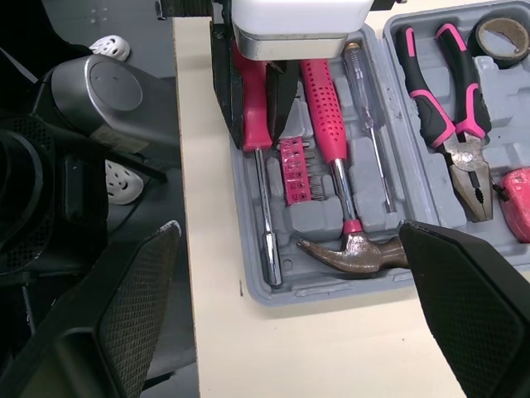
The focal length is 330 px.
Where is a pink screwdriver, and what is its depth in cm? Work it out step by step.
Pixel: (325, 109)
Endpoints: (320, 148), (346, 143)
Size in pixels = sqrt((346 - 320)^2 + (148 - 143)^2) = 26 px
Physical size: about 1.8 cm
Depth = focal length * physical size / size in pixels = 330 * 1.8 / 26 = 22.8 cm
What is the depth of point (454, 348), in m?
0.07
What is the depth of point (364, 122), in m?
0.23
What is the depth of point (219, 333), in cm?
21.2
